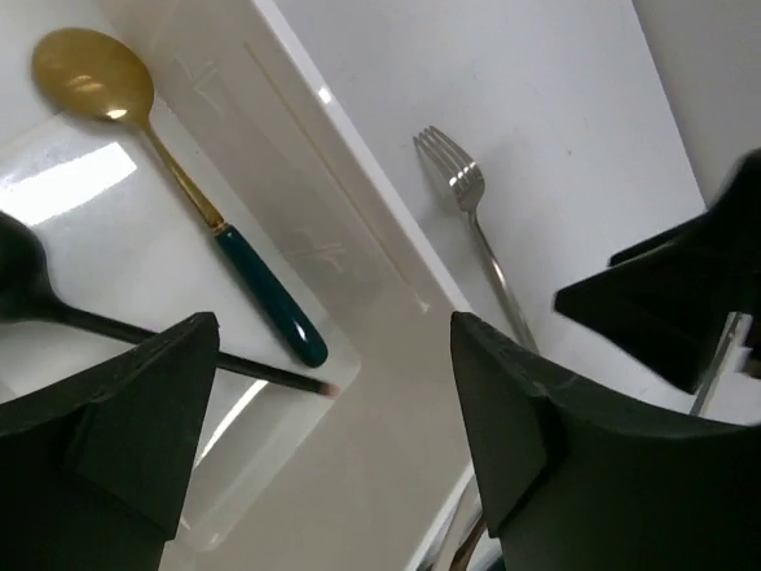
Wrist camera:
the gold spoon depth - 193 millimetres
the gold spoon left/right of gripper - left
